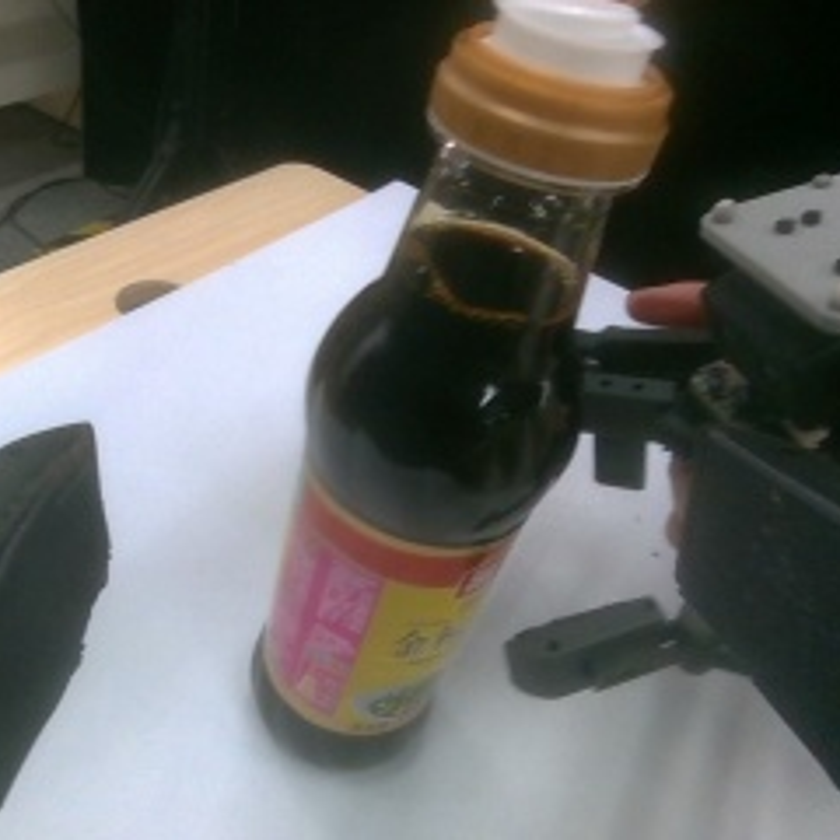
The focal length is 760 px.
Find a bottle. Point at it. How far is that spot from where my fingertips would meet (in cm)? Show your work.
Where the fingertips would meet: pixel (387, 463), depth ≈ 11.2 cm
Bottle: pixel (446, 425), depth ≈ 15.8 cm
Forward = object depth − fingertip depth = 15.8 − 11.2 = 4.6 cm
Right of the fingertips ≈ 1.7 cm
Down from the fingertips ≈ -0.5 cm
Total distance = √(forward² + right² + down²) = √(4.6² + 1.7² + (-0.5)²) = 4.9 cm
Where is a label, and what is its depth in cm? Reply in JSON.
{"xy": [376, 600], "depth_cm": 19.1}
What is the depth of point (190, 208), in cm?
58.1
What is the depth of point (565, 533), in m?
0.366
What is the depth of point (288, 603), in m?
0.220
